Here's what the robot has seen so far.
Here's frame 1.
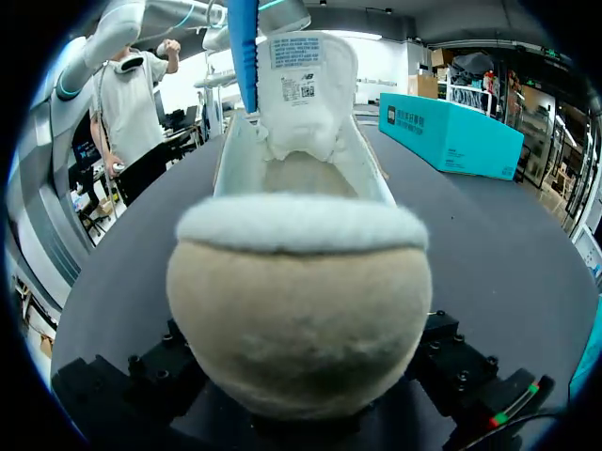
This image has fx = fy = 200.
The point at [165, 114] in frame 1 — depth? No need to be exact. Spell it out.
Two hundred forty centimetres.
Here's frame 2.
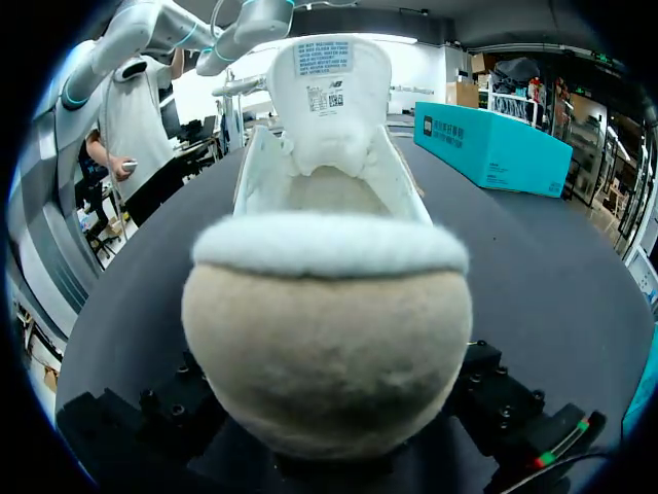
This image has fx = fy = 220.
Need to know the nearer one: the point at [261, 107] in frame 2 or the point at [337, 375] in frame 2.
The point at [337, 375] in frame 2.
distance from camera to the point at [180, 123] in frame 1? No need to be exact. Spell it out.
Two hundred seventy centimetres.
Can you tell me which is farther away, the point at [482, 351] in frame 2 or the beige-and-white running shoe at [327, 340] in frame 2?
The point at [482, 351] in frame 2.
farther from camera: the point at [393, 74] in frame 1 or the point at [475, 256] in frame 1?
The point at [393, 74] in frame 1.
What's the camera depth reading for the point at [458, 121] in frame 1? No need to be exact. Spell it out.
Twenty-four centimetres.
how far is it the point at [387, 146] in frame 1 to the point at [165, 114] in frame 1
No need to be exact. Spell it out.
Four hundred six centimetres.
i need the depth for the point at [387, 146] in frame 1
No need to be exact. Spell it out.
Forty-three centimetres.
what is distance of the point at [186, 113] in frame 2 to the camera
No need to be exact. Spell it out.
Two hundred forty-seven centimetres.
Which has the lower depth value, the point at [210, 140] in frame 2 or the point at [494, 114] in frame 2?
The point at [494, 114] in frame 2.
